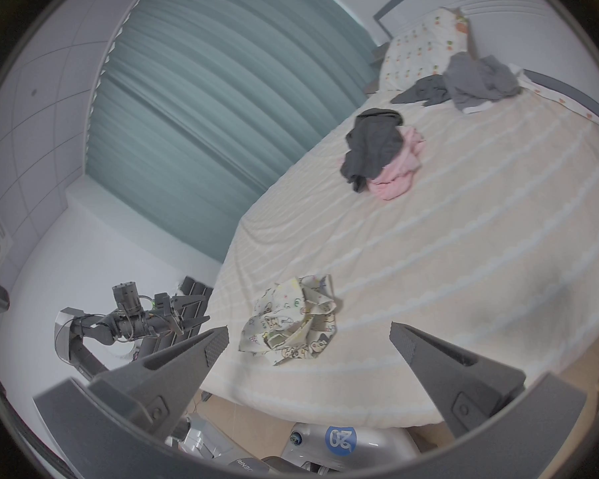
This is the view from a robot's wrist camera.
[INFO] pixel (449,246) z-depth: 22.8cm
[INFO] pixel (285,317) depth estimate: 35.6cm
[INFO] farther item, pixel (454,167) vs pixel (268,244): pixel (268,244)
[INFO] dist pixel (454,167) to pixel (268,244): 73.5cm
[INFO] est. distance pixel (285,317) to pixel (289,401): 19.0cm
